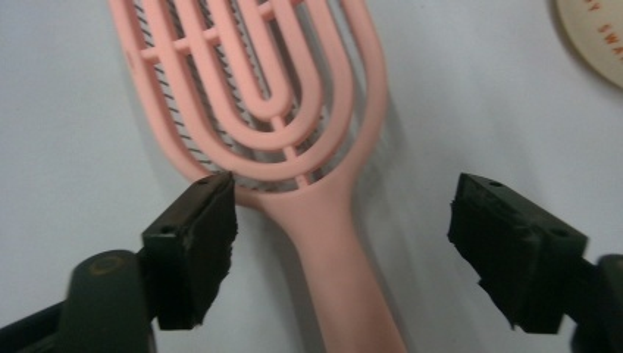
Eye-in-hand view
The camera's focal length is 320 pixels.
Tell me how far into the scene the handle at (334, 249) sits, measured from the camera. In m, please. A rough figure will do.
Its depth is about 0.10m.

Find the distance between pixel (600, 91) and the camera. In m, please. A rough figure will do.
Pixel (600, 91) sits about 0.14m away.

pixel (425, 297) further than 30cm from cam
No

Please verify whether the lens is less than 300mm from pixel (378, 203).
Yes

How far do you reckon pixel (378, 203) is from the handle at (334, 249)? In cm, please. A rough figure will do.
I'd say 4cm.

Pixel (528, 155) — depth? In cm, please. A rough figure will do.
It's about 13cm away.

